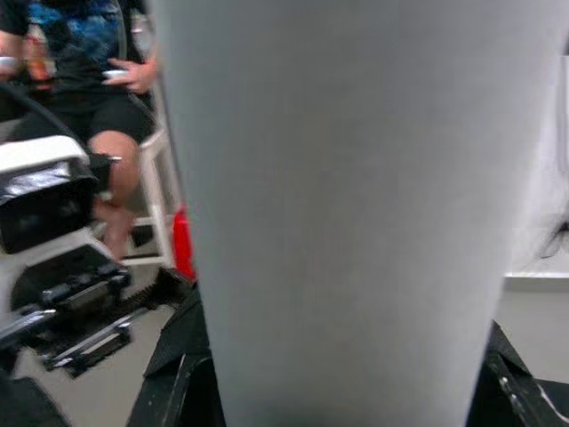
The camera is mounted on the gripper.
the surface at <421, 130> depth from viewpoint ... 2 in
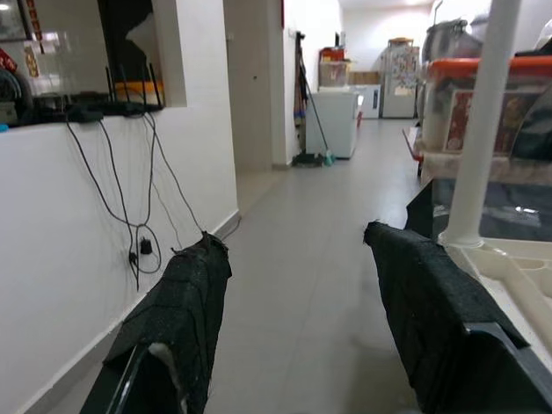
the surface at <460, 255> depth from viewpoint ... 17 in
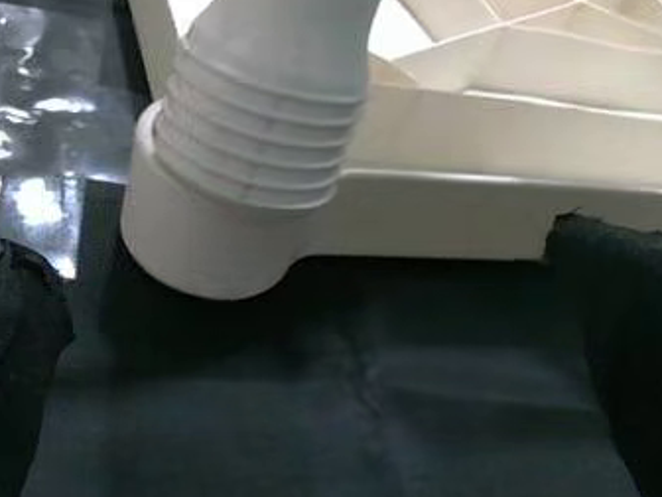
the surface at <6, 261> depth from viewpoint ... 3 in
